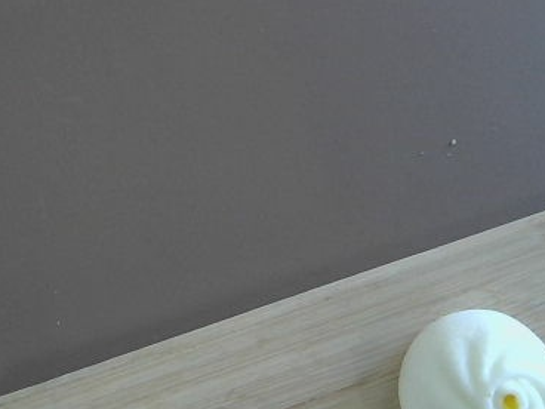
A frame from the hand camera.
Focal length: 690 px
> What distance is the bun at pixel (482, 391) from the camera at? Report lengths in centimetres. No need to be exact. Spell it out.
twenty-five centimetres
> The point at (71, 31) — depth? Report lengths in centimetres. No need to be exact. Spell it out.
twenty-nine centimetres
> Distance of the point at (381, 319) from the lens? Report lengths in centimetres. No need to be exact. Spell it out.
twenty-eight centimetres
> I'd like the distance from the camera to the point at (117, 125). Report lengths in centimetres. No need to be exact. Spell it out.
twenty-nine centimetres
